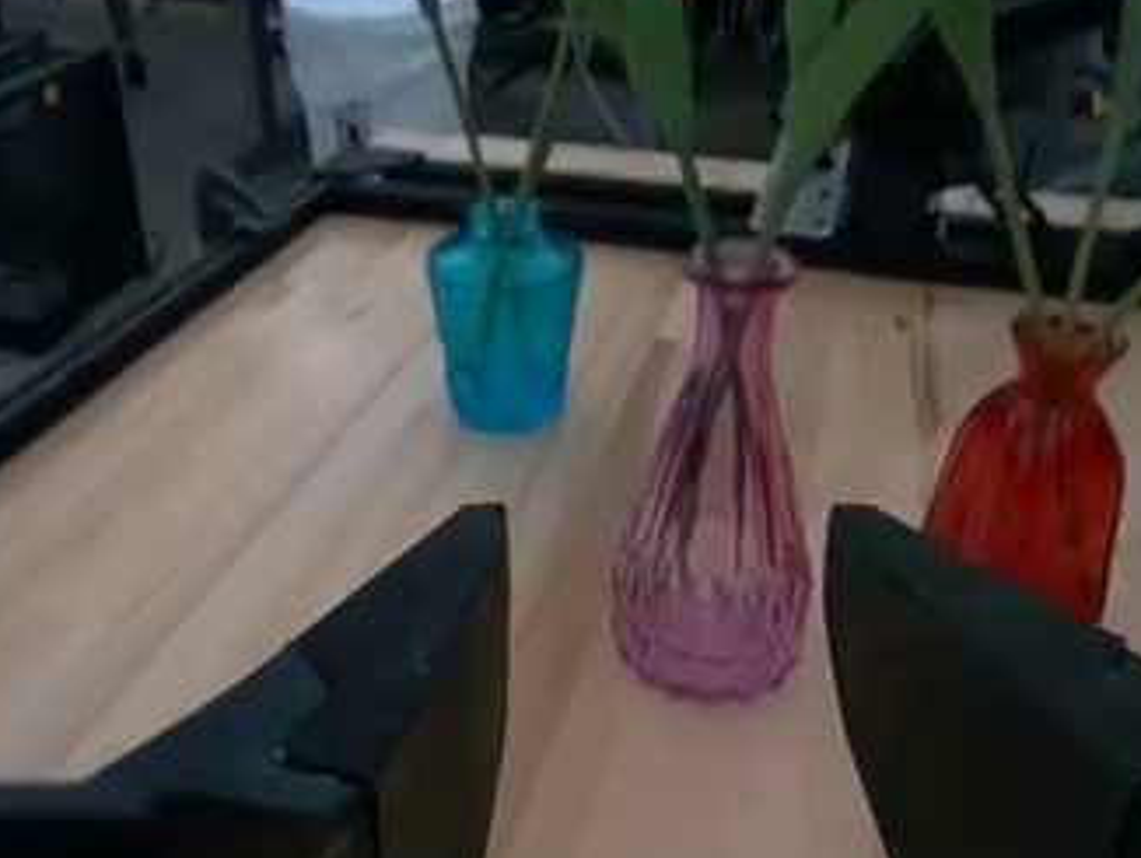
On a centred gripper, which side is a bumper pad against the red vase at (1027, 509) least needed, left or right? Answer: Left.
If the camera swivels sideways, in which direction, right or left, does the red vase at (1027, 509) get centred before it is lost? Answer: Right.
If the pink vase at (715, 555) and the blue vase at (505, 264) were packed into a tray keeping their left-to-right order from the photo, which end would the blue vase at (505, 264) go in, left or right? Answer: Left.
